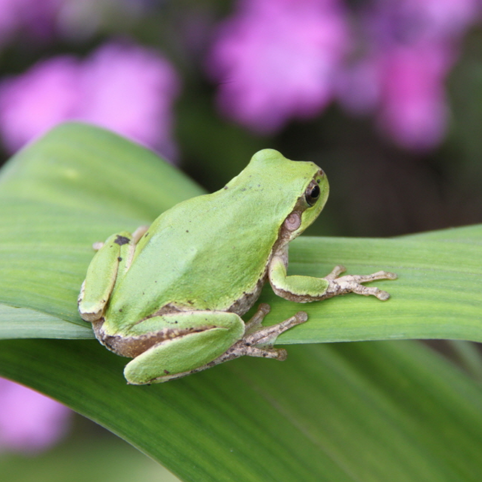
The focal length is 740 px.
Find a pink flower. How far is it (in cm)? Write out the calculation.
Position in the image: (413, 99)
Edge pixels: (411, 49), (416, 150)
Size in pixels = sqrt((416 - 411)^2 + (150 - 49)^2) = 101 px
True size ≈ 2.5 cm
Depth = focal length * true size / size in pixels = 740 * 2.5 / 101 = 18.3 cm
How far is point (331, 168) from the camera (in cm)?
21.1
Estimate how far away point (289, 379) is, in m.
0.106
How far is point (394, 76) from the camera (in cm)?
18.5
